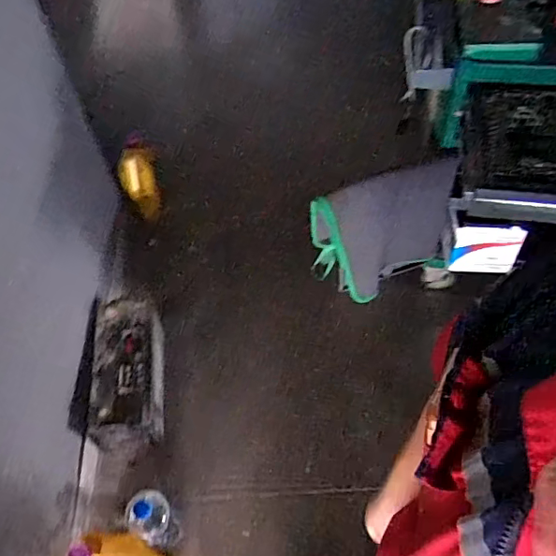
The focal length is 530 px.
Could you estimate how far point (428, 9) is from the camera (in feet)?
4.05

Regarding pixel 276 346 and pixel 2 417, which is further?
pixel 276 346

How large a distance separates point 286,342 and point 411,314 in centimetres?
43.3

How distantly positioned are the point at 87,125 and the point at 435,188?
3.374ft

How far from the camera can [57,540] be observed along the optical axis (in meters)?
1.27

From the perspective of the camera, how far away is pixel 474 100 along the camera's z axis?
46.00 inches

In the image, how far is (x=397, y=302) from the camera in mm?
1766

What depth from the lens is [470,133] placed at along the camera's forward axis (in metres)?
1.20

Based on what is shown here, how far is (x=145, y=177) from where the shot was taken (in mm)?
1919

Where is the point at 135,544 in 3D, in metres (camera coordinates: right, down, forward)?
(-0.337, 0.628, 1.240)

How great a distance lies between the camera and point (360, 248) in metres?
1.51

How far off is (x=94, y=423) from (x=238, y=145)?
0.90 metres

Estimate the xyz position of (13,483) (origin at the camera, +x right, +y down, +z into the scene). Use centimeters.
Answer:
(-63.8, 49.6, 127.0)

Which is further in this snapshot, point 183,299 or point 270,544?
point 183,299

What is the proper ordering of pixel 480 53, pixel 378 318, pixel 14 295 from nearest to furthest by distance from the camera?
pixel 480 53 < pixel 14 295 < pixel 378 318

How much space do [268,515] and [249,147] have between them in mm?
1080

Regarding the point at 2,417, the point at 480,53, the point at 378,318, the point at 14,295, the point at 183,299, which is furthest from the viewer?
the point at 378,318

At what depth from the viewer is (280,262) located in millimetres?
1679

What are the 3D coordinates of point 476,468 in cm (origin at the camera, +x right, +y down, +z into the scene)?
(12.6, 12.1, 33.4)

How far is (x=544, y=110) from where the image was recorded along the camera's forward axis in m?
1.12

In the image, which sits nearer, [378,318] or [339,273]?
[339,273]

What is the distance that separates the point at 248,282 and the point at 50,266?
1.947ft

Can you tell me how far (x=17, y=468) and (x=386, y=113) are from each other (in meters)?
1.24
